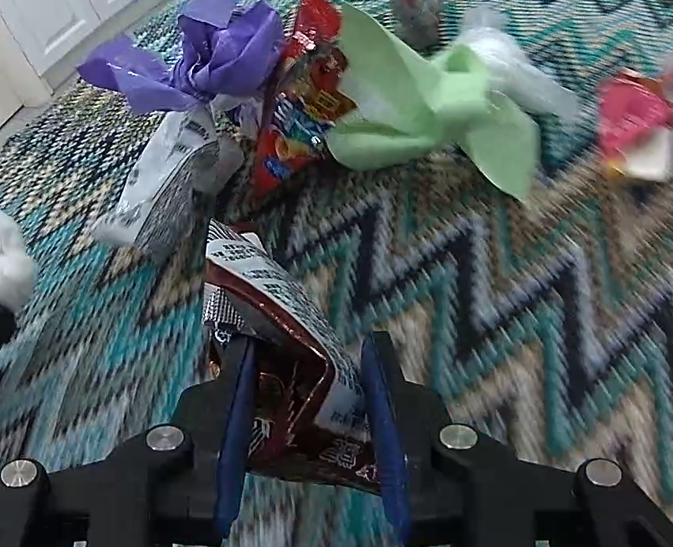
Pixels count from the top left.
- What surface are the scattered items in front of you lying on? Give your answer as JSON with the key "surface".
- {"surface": "patterned rug"}
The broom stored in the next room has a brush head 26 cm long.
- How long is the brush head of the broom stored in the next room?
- The broom's brush head is 26 cm long.
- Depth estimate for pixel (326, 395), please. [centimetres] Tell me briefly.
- Roughly 10.0 cm.
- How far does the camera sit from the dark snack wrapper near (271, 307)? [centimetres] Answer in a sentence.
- That's 11.2 cm.
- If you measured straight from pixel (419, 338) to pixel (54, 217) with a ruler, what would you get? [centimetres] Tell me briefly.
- 22.8 cm
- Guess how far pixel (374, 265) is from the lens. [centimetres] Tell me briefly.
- Around 18.6 cm.
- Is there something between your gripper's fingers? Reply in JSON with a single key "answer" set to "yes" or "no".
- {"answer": "yes"}
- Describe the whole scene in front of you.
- Several crumpled wrappers and knotted scraps, in colours such as purple, red, pale green, white and pink, are scattered over a zigzag-patterned rug. In the foreground, a dark gripper with blue-lined fingers has a crumpled brown and silvery wrapper between them. Part of a white panelled surface shows in the top left corner.
